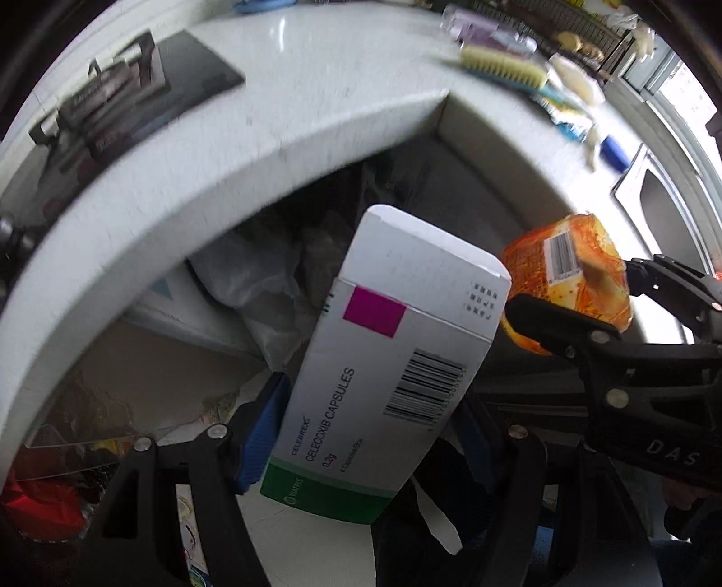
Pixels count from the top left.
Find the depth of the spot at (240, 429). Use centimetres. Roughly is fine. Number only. 7
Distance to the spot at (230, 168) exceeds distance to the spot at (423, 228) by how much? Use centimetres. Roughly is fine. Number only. 5
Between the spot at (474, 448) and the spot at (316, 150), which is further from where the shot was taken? spot at (316, 150)
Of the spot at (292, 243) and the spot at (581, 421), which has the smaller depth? spot at (581, 421)
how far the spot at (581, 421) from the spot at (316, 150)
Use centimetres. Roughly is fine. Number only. 41
